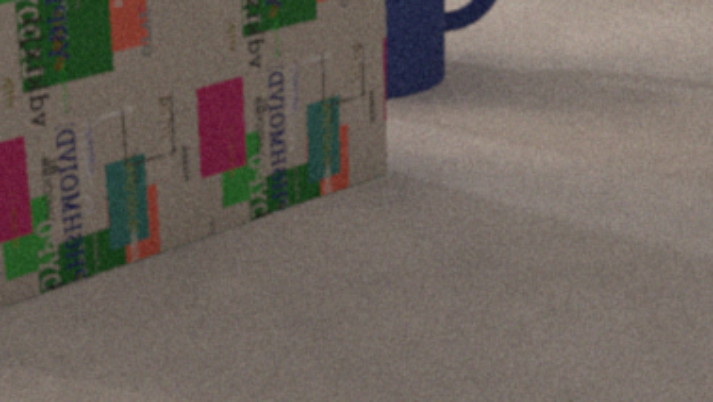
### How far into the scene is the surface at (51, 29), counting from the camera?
0.491 metres

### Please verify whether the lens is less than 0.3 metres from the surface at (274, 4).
no

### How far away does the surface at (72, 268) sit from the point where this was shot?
0.521 metres

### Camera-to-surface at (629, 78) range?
0.733 metres

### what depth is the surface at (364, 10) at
0.585 metres

